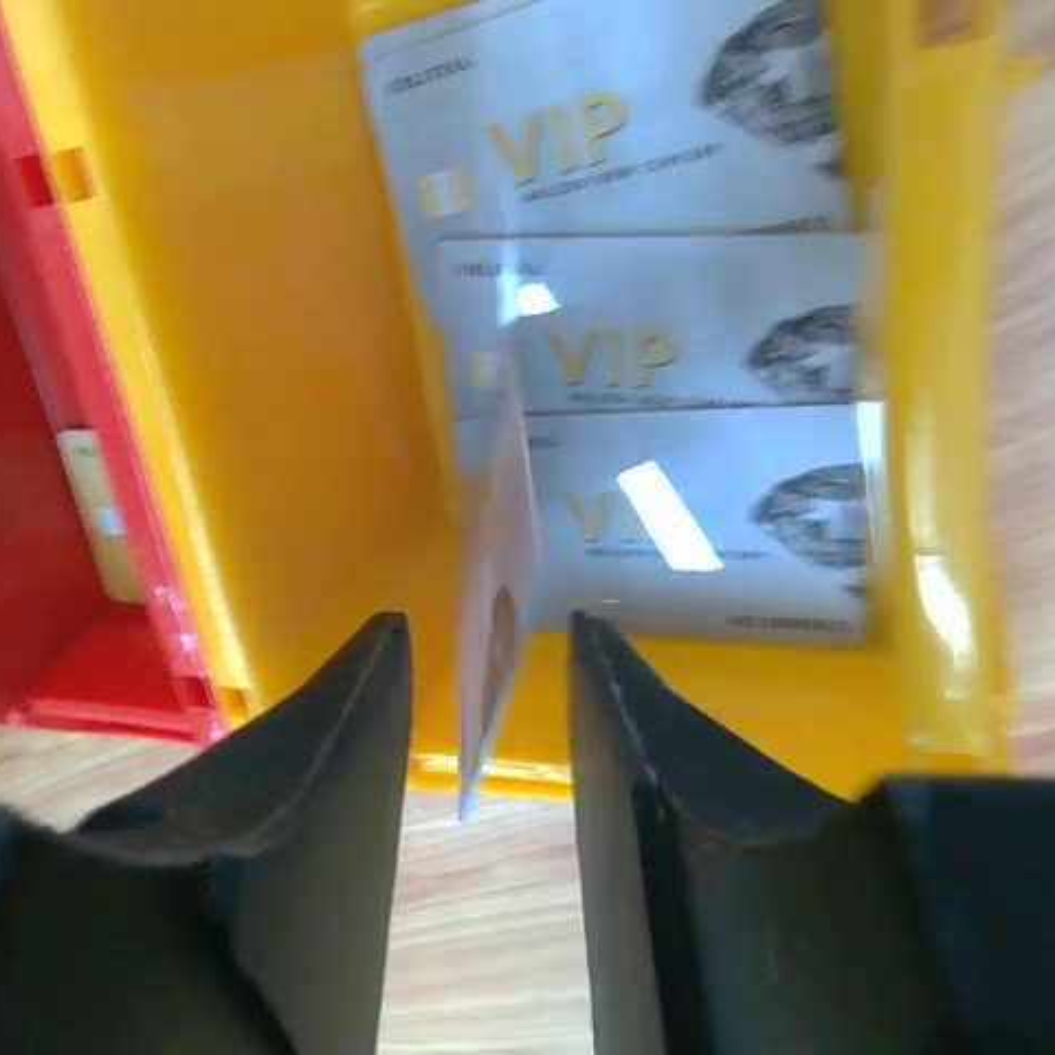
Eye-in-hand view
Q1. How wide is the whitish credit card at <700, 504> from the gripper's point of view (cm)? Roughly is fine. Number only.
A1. 7

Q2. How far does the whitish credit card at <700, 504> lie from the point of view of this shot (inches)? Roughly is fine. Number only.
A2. 8

